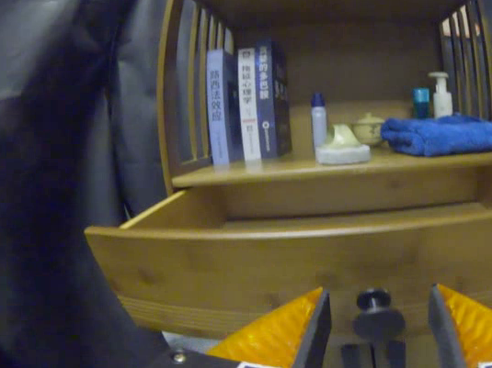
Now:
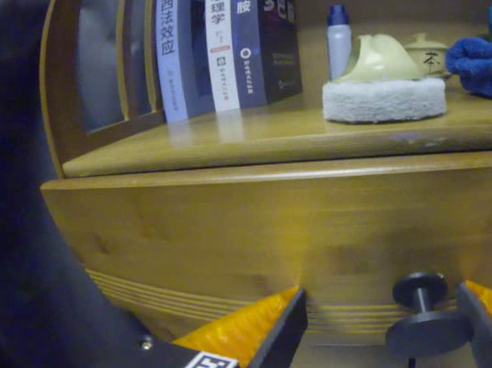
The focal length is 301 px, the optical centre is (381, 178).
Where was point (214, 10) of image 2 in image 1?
[245, 93]
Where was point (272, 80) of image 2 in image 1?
[279, 142]
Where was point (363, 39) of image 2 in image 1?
[335, 128]
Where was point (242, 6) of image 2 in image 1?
[263, 94]
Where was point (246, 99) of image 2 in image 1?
[265, 154]
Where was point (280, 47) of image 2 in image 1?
[283, 120]
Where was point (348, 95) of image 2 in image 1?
[329, 153]
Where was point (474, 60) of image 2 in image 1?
[393, 132]
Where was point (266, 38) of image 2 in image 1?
[276, 115]
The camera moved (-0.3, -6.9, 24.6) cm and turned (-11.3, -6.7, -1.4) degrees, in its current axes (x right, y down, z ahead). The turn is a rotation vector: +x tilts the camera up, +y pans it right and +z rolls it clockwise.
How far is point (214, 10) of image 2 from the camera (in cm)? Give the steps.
Same point in image 1: (245, 93)
Lens distortion: too large to triangulate
Estimated depth ≈ 26.3 cm
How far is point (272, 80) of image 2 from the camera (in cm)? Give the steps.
Same point in image 1: (279, 142)
Lens distortion: too large to triangulate
Estimated depth ≈ 33.3 cm
